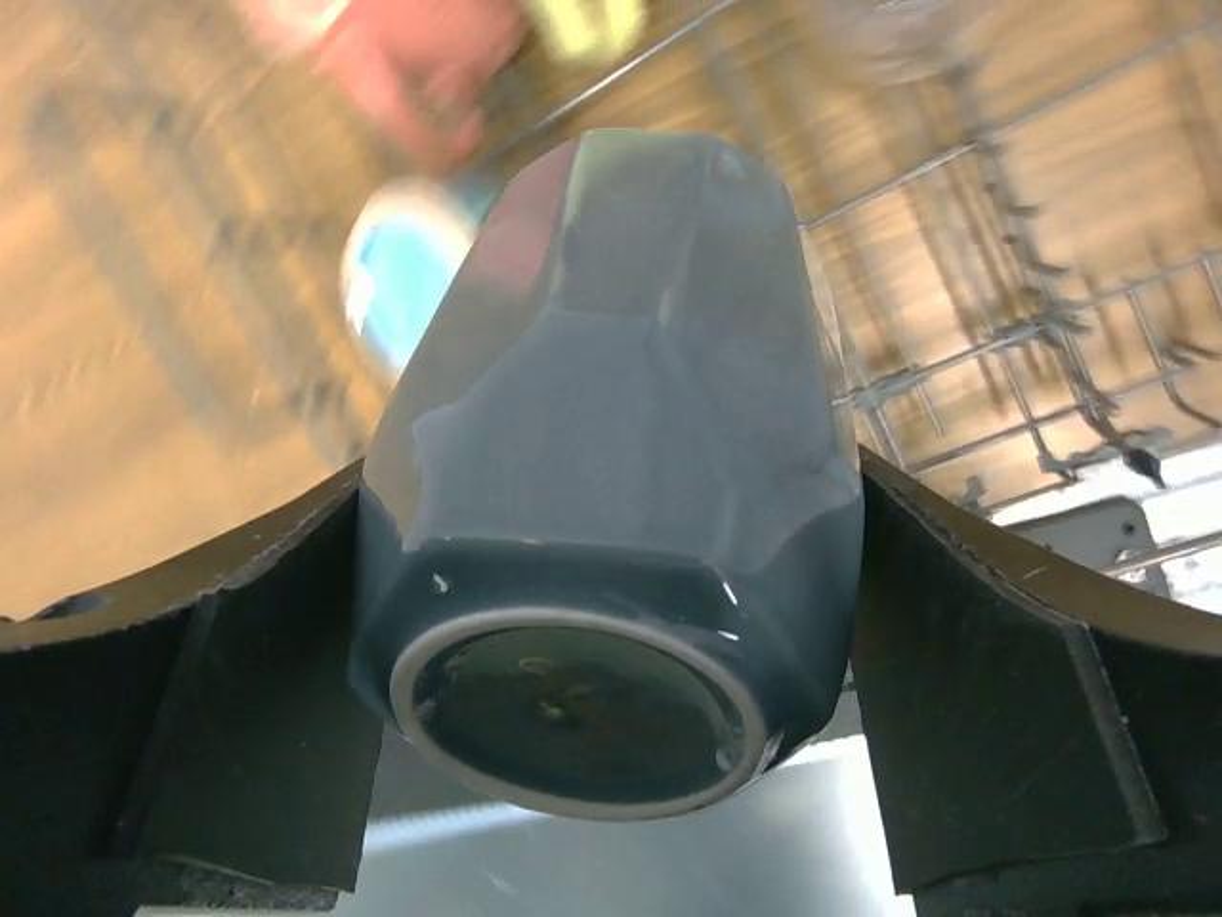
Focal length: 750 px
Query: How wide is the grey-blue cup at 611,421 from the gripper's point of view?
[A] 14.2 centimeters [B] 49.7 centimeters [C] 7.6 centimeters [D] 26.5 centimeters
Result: [C]
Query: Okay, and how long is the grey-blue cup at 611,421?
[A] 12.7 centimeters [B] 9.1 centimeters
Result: [A]
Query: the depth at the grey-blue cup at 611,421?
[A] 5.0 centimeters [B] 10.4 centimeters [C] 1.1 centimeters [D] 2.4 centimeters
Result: [B]
